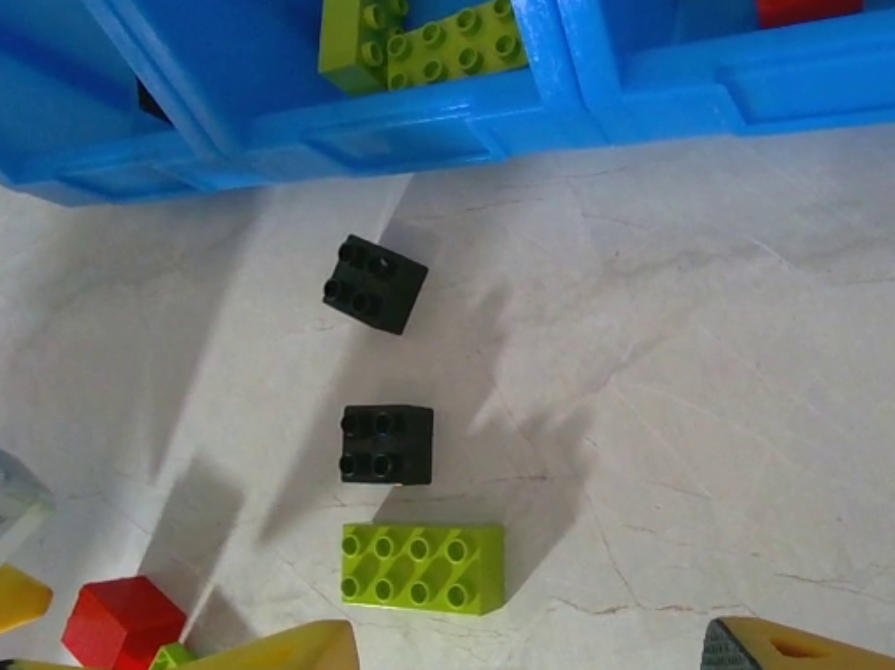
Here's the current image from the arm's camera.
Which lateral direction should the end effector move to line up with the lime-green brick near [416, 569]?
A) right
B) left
B
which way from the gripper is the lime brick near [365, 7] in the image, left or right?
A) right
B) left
B
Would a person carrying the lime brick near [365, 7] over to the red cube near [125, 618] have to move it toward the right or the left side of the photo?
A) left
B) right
A
